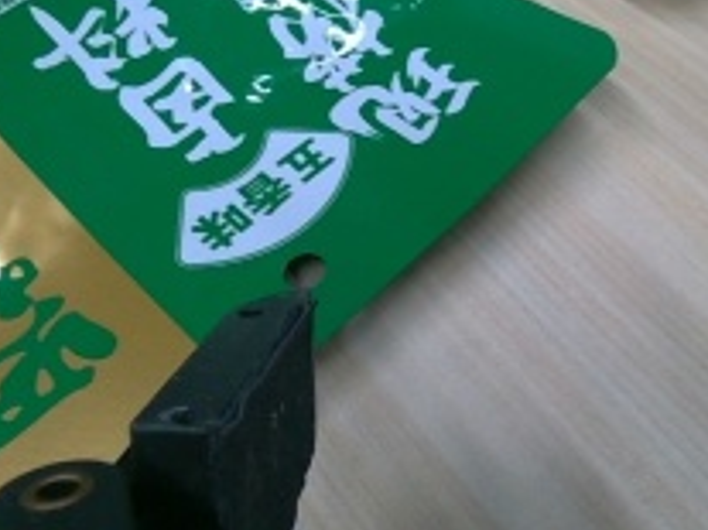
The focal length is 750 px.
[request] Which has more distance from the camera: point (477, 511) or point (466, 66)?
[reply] point (466, 66)
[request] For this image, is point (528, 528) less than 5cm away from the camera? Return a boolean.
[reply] False
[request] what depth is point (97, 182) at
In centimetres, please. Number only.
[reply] 15.1
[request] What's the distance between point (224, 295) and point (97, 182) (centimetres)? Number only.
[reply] 3.6
